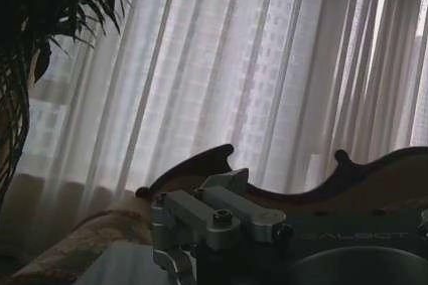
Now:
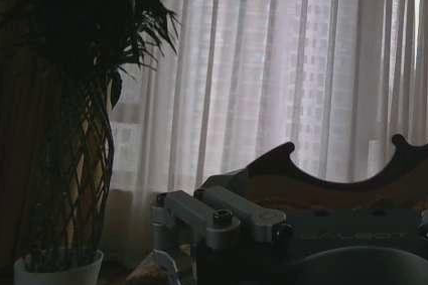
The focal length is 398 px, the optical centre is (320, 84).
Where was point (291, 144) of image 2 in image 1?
[230, 146]
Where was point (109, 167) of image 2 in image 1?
[19, 148]
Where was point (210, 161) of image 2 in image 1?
[140, 158]
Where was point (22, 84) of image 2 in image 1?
out of view
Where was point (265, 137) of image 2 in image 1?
[203, 140]
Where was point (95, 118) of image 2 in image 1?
[11, 89]
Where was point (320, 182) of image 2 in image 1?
[259, 191]
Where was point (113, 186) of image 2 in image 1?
[20, 170]
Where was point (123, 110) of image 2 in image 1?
[47, 87]
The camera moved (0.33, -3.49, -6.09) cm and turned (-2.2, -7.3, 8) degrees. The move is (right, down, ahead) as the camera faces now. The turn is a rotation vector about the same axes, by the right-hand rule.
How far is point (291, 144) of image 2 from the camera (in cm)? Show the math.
In image 1: (230, 146)
Lens distortion: small
Without the rotation = (230, 146) rotated by (2.2, 7.3, -8) degrees = (290, 138)
Disparity in y = 138 - 144 = -6 px, too small to triangulate
Depth: about 197.1 cm
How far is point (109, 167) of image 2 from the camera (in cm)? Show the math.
In image 1: (19, 148)
Lens distortion: small
Without the rotation = (19, 148) rotated by (2.2, 7.3, -8) degrees = (103, 162)
Disparity in x = 103 - 109 = -6 px, too small to triangulate
Depth: about 182.4 cm
